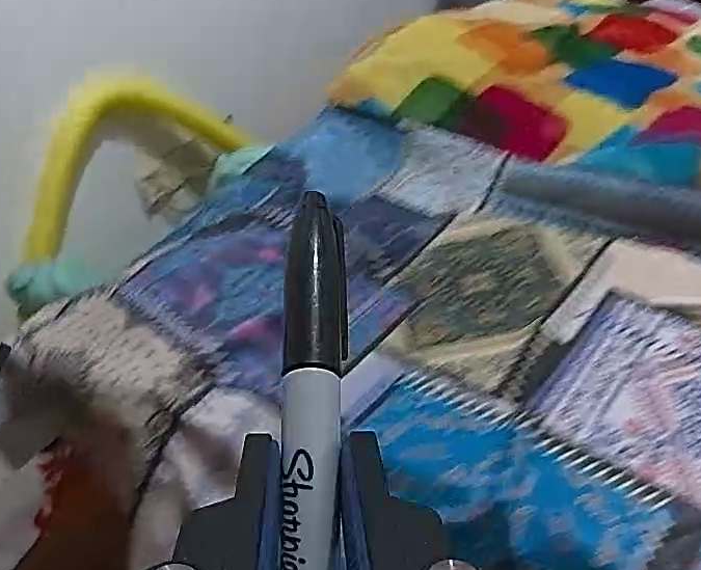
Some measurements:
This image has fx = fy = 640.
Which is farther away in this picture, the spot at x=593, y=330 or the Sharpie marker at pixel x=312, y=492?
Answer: The spot at x=593, y=330
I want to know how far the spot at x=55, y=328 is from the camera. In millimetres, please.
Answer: 628 mm
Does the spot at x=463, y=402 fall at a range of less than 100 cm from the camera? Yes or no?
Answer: Yes
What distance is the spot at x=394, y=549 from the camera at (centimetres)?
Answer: 8.6 cm
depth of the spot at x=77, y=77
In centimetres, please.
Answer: 120.5 cm
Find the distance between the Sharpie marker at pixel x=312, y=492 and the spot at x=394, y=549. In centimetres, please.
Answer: 3.3 cm
